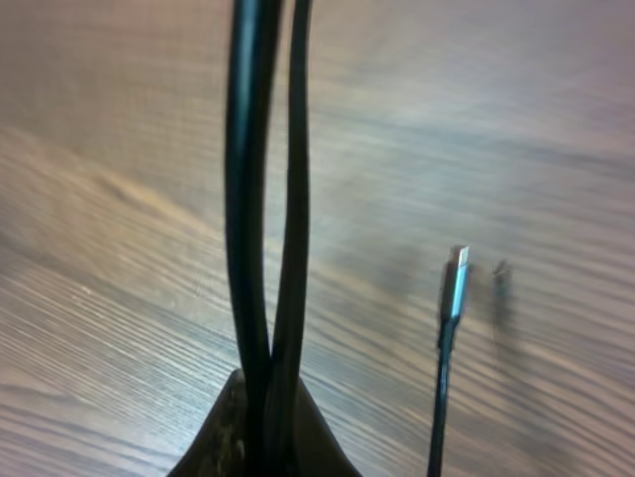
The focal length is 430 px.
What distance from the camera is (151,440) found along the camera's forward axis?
300 mm

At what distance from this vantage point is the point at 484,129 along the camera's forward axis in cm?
26.9

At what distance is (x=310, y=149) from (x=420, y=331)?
0.14 metres

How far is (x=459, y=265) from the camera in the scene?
10.85 inches

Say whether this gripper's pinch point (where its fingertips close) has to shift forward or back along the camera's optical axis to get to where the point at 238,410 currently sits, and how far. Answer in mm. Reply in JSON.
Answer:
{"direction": "back", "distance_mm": 23}

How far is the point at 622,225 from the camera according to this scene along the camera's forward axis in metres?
0.27

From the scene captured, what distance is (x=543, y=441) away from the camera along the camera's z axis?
278 millimetres

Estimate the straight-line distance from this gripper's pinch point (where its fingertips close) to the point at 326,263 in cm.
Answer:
18.9

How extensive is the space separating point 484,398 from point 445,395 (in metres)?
0.02

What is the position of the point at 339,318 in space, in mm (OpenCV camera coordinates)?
(14, 52, 284)

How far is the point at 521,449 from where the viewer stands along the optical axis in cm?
28.0

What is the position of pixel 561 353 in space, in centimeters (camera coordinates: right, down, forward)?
(14.7, 6.9, 27.4)

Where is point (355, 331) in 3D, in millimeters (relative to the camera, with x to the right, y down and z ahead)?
(24, 61, 283)

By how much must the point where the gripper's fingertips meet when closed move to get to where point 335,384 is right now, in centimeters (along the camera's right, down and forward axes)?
(2.1, 6.2, 19.2)

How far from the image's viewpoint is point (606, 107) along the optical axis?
264 millimetres

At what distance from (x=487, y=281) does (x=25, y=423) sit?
0.35 meters

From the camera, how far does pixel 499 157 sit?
0.885 feet

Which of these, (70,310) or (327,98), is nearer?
(327,98)

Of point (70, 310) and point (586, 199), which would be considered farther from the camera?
point (70, 310)

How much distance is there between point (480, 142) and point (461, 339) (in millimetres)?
122

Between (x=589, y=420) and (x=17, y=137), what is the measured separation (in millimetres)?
426

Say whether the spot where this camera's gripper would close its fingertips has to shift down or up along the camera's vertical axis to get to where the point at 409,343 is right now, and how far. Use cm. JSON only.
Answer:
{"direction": "down", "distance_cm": 3.3}

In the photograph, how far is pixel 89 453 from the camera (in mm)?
305

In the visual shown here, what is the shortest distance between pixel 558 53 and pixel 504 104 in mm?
40
